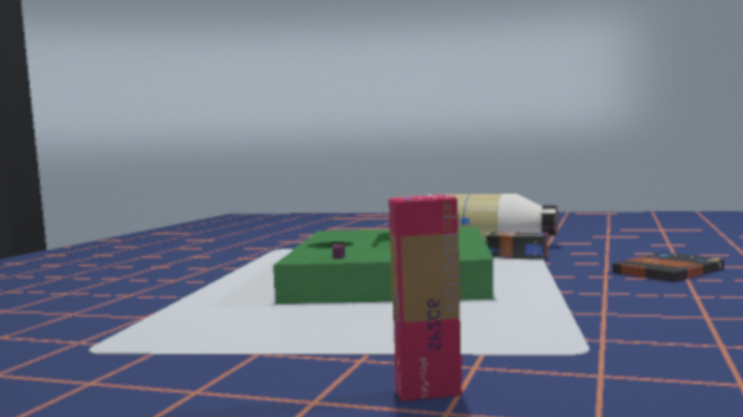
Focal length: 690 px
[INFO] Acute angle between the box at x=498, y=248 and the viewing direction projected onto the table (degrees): 64
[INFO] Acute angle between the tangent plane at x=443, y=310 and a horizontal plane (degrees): 90
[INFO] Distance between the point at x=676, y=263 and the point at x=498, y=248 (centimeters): 15.3
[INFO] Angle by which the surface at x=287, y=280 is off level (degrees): 90
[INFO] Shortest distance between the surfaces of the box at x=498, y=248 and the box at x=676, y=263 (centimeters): 7.5
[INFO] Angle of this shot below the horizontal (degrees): 5
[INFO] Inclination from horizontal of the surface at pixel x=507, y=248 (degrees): 90
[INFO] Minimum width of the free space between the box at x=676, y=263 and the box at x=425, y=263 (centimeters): 26.2
